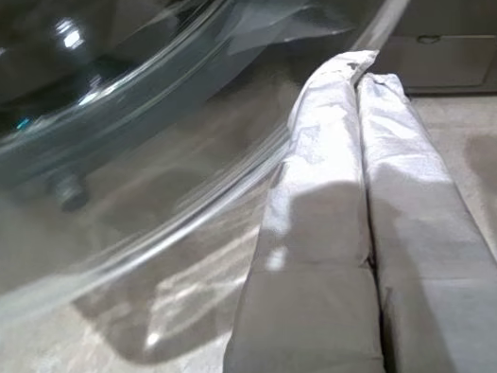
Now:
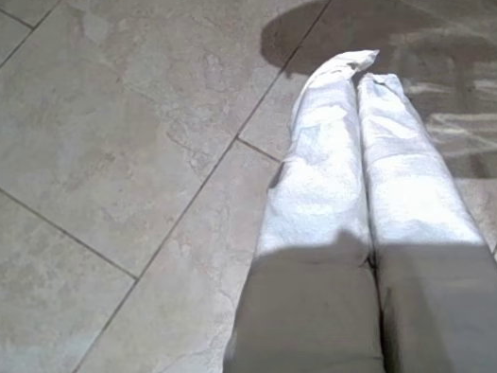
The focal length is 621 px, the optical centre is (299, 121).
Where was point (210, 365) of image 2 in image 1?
out of view
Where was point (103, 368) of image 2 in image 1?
out of view
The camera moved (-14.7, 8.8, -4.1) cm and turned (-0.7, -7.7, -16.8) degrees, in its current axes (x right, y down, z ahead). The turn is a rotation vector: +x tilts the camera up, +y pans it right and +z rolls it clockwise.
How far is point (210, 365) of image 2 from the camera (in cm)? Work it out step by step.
Same point in image 1: out of view, so can't triangulate
Depth by eye ≈ 65.6 cm
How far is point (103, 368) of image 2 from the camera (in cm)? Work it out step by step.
Same point in image 1: out of view, so can't triangulate
Depth by eye ≈ 65.7 cm
